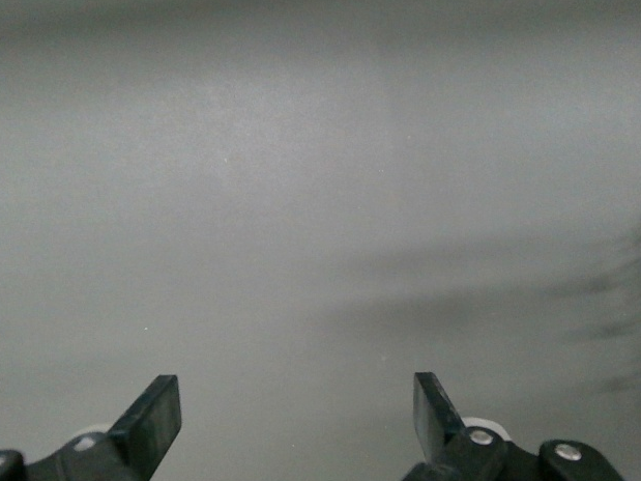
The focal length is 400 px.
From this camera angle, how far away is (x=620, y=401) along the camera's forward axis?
1.791 feet

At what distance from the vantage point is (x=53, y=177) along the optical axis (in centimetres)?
51.5

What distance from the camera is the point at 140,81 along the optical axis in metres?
0.49

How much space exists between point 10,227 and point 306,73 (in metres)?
0.43

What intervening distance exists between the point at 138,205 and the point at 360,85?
0.32 m

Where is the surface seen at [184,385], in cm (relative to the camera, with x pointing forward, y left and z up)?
(55.7, 19.0, -20.2)

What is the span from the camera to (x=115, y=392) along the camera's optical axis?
56.2 cm

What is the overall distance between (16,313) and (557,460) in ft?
2.15

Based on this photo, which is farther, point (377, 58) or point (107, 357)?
point (107, 357)

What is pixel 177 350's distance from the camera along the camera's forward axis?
549 mm

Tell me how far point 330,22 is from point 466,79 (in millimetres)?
176

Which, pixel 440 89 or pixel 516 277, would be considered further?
pixel 516 277

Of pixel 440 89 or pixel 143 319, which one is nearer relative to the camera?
pixel 440 89

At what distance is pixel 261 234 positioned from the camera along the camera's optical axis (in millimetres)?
520

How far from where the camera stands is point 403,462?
56.8 cm

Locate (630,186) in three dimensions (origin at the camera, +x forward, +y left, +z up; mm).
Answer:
(499, -389, 68)

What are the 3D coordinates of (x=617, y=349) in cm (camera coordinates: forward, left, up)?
(53.4, -40.3, -14.8)

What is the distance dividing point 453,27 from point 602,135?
0.23 m

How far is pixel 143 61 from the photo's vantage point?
49.0 centimetres

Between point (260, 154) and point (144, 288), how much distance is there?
23.7cm

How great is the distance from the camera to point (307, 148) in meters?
0.50
